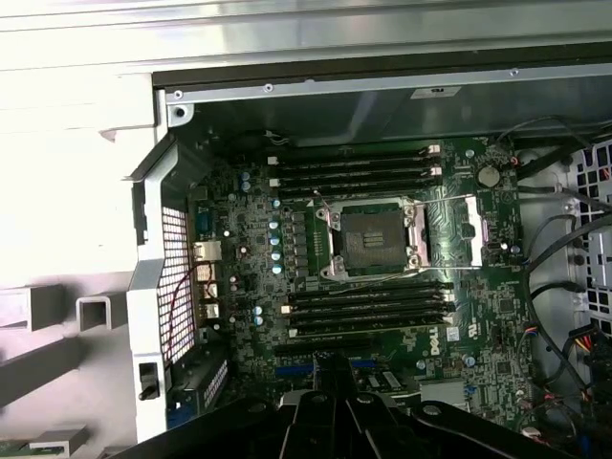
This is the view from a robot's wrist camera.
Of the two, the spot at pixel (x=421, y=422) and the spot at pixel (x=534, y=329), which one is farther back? the spot at pixel (x=534, y=329)
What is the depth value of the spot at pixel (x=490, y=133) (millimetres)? ~355 millimetres
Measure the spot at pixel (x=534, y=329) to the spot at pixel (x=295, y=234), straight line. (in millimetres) ~233 millimetres
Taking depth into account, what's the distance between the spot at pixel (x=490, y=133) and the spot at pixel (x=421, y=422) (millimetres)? ~327 millimetres
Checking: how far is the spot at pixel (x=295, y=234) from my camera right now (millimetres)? ~348 millimetres
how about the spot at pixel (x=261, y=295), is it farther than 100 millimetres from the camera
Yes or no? yes
